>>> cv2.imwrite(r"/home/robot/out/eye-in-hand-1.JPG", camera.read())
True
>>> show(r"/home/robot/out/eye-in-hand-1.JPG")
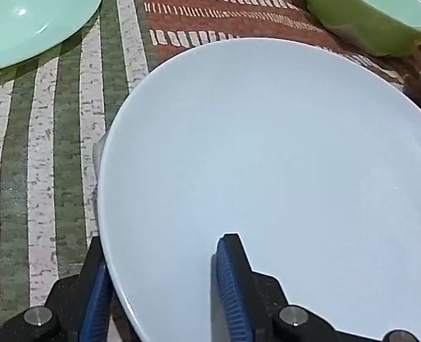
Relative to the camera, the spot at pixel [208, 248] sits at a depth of 0.128 meters.
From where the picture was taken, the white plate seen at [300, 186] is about 0.161 meters away.
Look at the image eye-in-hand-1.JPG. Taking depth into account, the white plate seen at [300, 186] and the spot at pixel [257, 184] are 0.021 meters apart.
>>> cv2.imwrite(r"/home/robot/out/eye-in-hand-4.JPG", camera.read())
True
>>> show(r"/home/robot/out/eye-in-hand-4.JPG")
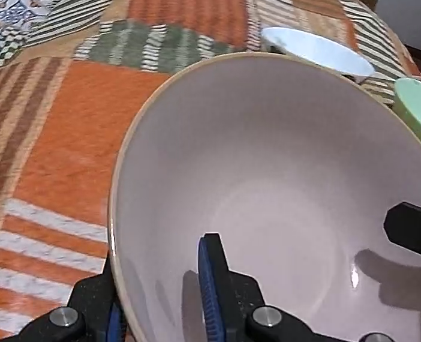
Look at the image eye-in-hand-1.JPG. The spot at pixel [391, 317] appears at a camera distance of 0.132 meters.
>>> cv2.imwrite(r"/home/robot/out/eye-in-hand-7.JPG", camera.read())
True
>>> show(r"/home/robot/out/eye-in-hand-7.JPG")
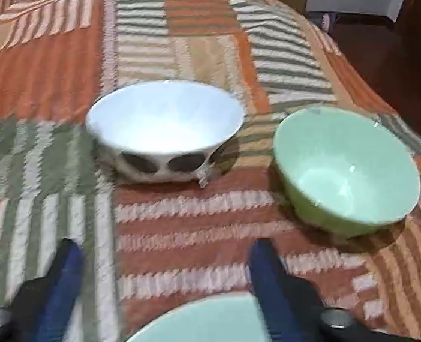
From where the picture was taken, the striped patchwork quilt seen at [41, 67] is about 0.414 meters away.
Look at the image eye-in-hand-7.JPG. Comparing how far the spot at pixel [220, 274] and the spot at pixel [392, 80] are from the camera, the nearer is the spot at pixel [220, 274].
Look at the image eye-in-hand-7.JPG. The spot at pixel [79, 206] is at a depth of 0.296 meters.
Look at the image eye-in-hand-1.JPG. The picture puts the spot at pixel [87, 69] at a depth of 0.179 meters.
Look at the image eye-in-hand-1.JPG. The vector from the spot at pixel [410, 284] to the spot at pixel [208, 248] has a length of 0.097 meters.
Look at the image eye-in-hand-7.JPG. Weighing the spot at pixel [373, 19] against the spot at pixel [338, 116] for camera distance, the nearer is the spot at pixel [338, 116].
